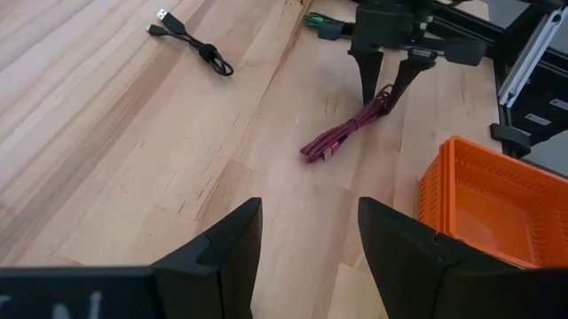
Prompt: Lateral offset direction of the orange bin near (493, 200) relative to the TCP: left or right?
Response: right

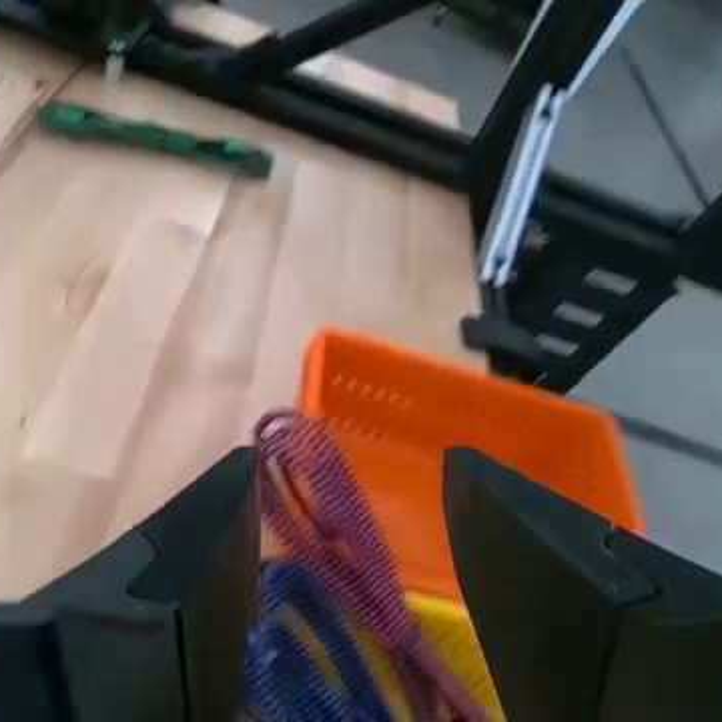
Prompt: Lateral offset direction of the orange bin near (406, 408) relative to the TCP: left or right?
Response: right

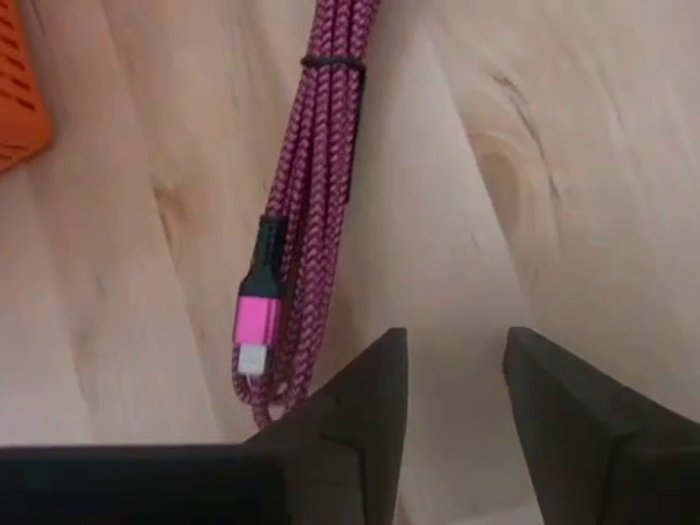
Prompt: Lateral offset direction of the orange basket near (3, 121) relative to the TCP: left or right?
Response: left

